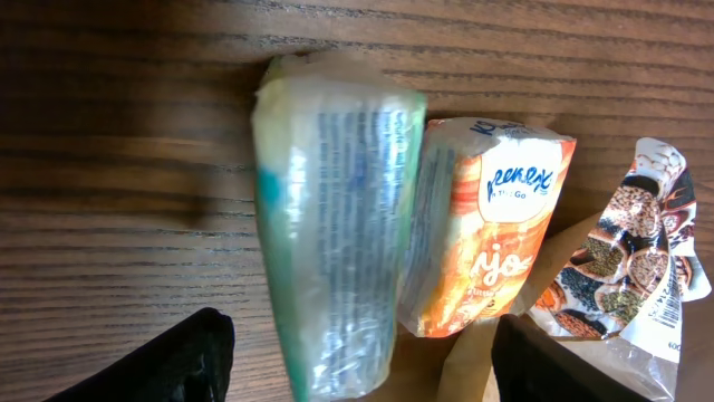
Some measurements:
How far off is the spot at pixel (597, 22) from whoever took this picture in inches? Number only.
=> 5.1
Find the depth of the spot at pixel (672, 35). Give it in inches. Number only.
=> 5.7
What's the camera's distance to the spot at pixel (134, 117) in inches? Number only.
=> 3.6
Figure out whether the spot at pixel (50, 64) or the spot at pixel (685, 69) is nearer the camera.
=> spot at pixel (50, 64)
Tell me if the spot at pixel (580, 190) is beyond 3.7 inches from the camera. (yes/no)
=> Yes.
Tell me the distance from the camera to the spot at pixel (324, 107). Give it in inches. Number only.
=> 2.6
